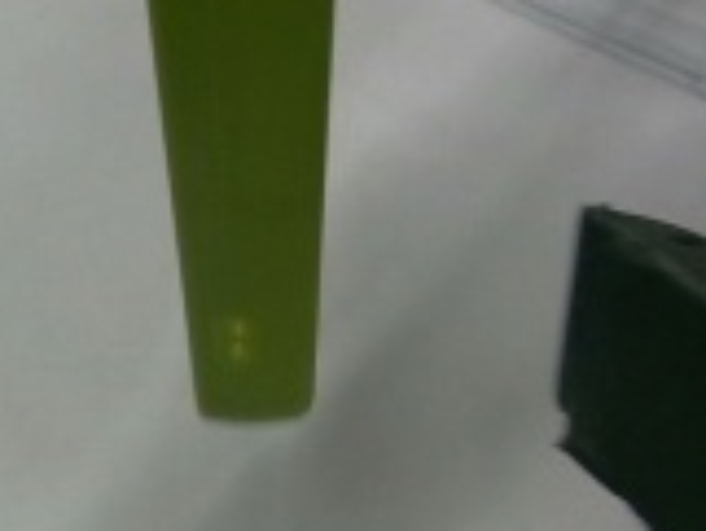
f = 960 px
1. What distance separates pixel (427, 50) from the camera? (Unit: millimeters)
That's 243 millimeters.
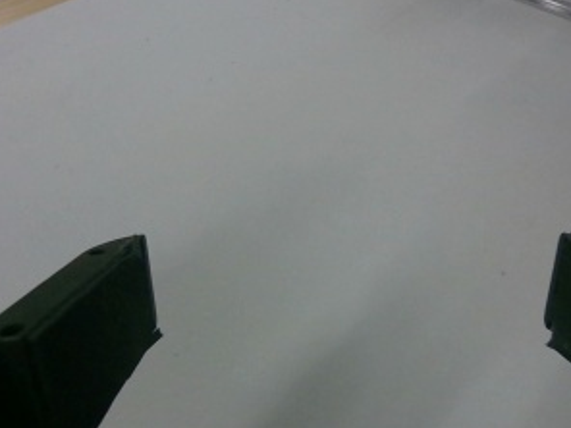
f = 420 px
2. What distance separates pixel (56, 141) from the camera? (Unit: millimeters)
That's 238 millimeters.
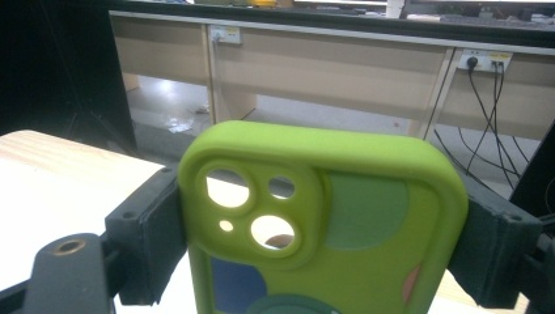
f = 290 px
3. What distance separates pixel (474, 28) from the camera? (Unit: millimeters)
That's 850 millimeters.
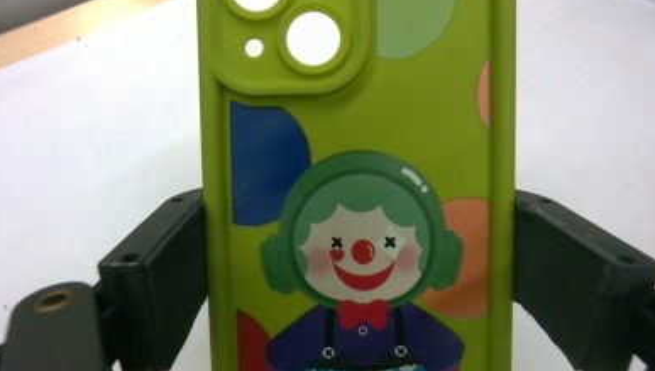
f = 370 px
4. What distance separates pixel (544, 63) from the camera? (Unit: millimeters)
That's 244 millimeters.
